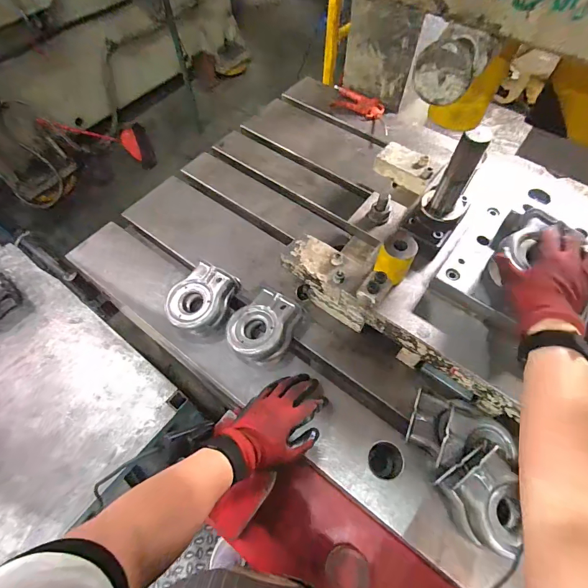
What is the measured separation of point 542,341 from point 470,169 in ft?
0.855

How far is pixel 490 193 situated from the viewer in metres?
0.829

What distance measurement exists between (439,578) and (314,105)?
1.051 meters

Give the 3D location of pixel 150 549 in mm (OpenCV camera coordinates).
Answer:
(-120, 214, 296)

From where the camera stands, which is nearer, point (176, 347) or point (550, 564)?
point (550, 564)

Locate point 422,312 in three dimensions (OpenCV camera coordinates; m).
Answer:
(0.195, 0.029, 0.539)

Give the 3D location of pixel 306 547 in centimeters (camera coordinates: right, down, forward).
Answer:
(1.9, 37.6, 52.6)

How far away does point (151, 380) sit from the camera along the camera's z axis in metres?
0.955

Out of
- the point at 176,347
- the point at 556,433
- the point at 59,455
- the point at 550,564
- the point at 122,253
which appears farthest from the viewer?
the point at 59,455

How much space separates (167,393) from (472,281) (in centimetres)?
77.1

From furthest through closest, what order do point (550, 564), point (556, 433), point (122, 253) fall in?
point (122, 253) > point (556, 433) > point (550, 564)

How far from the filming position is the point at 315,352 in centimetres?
61.9

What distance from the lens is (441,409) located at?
53.4cm

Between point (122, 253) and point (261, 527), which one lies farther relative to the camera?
point (122, 253)

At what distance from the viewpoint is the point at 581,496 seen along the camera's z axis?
0.902 ft

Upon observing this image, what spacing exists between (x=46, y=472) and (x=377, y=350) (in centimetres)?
83.6

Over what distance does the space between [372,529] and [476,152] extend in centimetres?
56.5

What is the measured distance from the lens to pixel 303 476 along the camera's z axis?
560 mm

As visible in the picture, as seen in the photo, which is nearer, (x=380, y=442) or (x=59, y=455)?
(x=380, y=442)

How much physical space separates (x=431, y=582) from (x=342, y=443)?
212mm

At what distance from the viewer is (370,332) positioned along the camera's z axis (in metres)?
0.619

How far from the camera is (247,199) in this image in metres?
0.788

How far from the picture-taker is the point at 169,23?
79.06 inches
